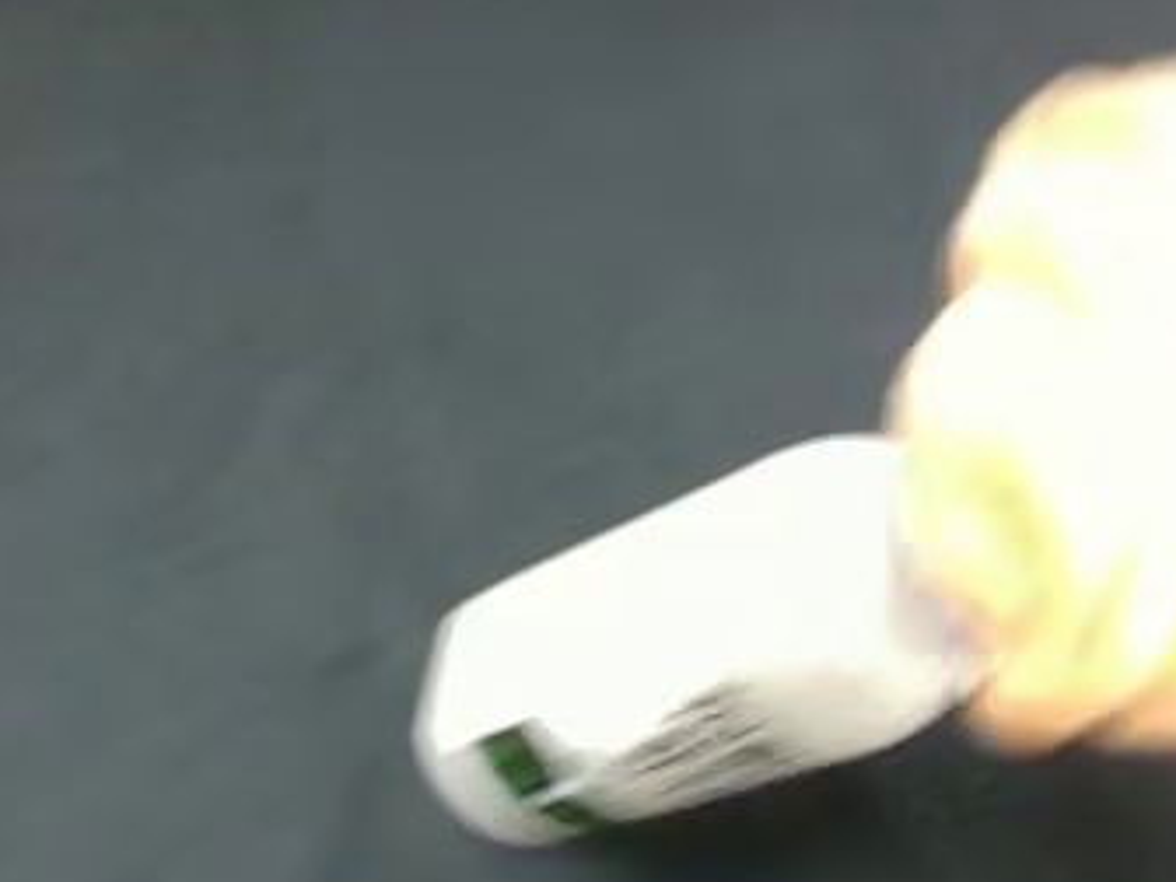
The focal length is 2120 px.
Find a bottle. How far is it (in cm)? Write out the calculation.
Location: (691, 659)
Opposite edges: (624, 526), (729, 797)
Span in the image = √((729 − 624)² + (797 − 526)²) = 291 px
Real span ≈ 5.0 cm
Depth = focal length × real span ÷ span in the image = 2120 × 5.0 ÷ 291 = 36.4 cm
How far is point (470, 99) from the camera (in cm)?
51.0
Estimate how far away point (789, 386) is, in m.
0.553
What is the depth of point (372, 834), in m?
0.440
